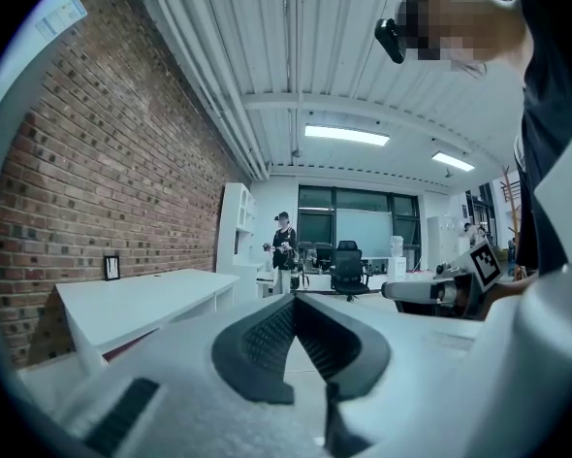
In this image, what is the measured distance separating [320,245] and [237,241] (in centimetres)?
191.0

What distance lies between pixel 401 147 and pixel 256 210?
3151mm

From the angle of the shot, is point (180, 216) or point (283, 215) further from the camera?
point (283, 215)

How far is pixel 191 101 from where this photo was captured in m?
1.077

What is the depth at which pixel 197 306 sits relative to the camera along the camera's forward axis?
38.36 inches

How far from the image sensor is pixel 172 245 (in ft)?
3.903

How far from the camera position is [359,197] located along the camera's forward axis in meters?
3.490

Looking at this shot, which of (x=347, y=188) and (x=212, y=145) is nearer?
(x=212, y=145)

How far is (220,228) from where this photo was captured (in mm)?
1979

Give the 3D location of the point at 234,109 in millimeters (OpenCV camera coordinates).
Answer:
(-653, -1465, 1446)

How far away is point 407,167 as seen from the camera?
2664 millimetres

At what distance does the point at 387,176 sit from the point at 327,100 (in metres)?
2.721

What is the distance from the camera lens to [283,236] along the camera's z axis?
87.96 inches

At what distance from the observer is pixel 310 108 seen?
1482 mm

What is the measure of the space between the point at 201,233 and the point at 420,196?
5288mm

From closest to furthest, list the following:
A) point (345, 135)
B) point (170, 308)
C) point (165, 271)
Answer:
point (170, 308) → point (165, 271) → point (345, 135)

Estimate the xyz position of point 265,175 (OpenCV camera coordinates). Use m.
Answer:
(-0.454, -1.159, 3.031)

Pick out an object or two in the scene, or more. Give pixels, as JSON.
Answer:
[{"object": "desk", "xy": [122, 303]}]
